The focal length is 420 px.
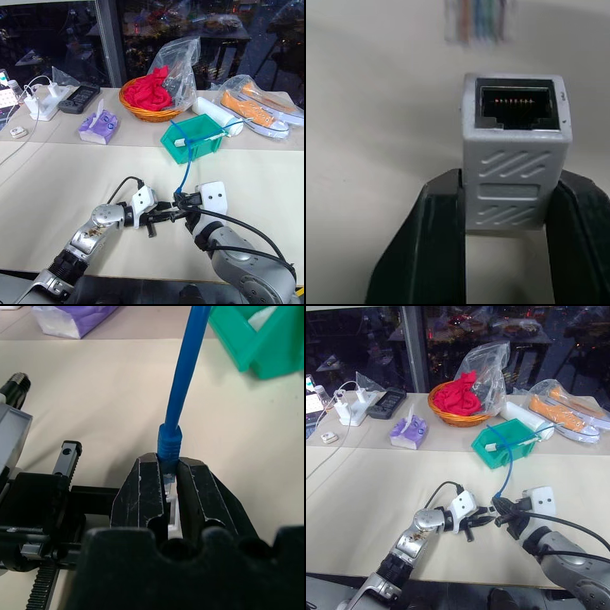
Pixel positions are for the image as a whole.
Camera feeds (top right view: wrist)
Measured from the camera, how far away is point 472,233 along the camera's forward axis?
0.339ft

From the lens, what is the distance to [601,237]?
0.069m

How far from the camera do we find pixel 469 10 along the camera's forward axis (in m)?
0.075

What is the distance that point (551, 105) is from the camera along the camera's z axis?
84 millimetres

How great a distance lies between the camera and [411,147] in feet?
0.414

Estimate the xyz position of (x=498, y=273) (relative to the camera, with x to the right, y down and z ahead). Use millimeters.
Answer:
(9, 28, 96)

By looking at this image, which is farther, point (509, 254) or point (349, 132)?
point (349, 132)

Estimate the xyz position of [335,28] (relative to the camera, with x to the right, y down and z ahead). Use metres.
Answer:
(-0.051, -0.051, 0.176)

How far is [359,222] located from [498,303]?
0.133ft

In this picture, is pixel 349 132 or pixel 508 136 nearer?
pixel 508 136

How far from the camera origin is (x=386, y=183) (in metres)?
0.116

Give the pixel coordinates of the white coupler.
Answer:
(512, 147)

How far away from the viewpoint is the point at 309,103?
141 mm

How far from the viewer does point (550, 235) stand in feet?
0.296

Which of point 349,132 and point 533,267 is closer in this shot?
point 533,267

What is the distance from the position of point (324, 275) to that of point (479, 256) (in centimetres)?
3.6

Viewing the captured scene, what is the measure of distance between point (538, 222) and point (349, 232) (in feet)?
0.154

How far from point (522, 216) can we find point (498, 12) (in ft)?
0.147
